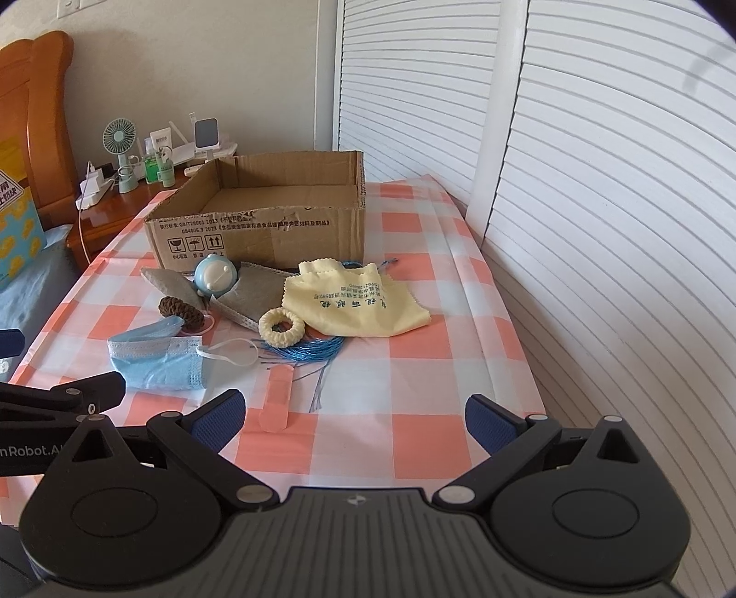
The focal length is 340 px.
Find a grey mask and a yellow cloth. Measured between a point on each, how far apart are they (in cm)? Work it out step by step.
Grey mask: pixel (249, 295), depth ≈ 32.1 cm
Yellow cloth: pixel (354, 299), depth ≈ 32.0 cm
Offset in the image plane ≈ 10.3 cm
Depth offset = 32.1 - 32.0 = 0.1 cm
Total distance = sqrt(offset in the image plane^2 + depth offset^2) = sqrt(10.3^2 + 0.1^2) = 10.3 cm
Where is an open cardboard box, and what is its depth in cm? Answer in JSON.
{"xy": [262, 230], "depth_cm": 33.6}
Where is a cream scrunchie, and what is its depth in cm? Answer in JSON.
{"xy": [282, 327], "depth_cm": 31.4}
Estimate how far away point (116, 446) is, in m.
0.066
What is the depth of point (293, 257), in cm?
36.2
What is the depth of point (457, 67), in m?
0.453
